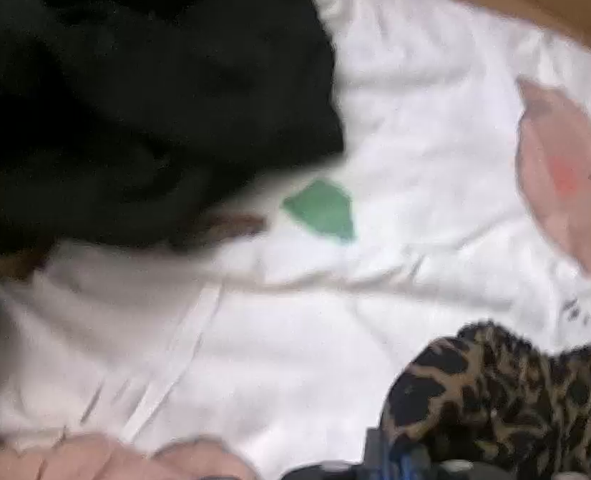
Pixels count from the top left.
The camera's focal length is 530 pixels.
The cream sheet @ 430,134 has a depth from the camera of 0.378 meters.
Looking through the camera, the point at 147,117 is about 0.276 meters away.
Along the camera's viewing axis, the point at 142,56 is 0.291 meters out.
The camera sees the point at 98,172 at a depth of 0.260 meters.
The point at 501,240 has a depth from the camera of 0.333 meters.
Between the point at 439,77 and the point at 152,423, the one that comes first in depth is the point at 152,423.
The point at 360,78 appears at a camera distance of 0.398 meters.
